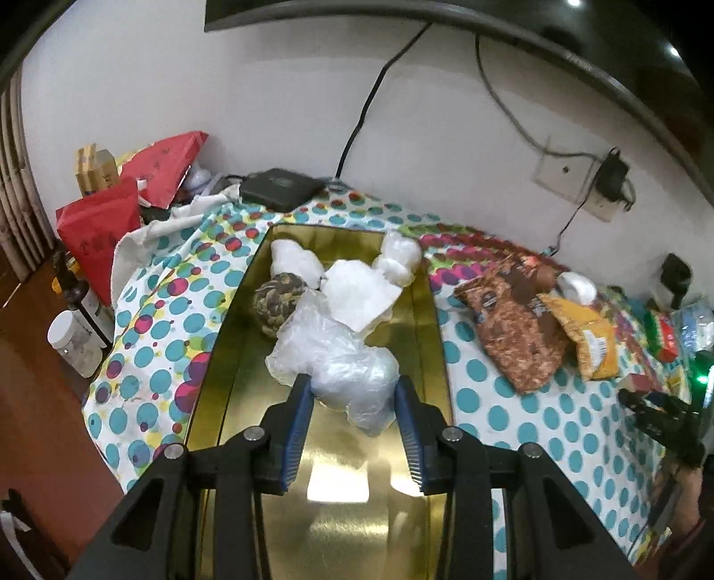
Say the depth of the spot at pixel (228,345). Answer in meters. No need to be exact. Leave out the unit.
0.19

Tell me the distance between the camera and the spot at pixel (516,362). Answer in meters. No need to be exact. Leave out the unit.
0.22

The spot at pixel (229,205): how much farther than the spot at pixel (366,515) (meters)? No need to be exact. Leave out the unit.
0.22

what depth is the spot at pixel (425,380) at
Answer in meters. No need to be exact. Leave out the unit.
0.21

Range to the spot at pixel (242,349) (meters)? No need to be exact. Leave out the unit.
0.22

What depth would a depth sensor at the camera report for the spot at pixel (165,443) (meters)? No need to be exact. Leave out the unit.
0.16

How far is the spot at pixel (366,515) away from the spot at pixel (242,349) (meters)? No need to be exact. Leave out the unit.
0.16

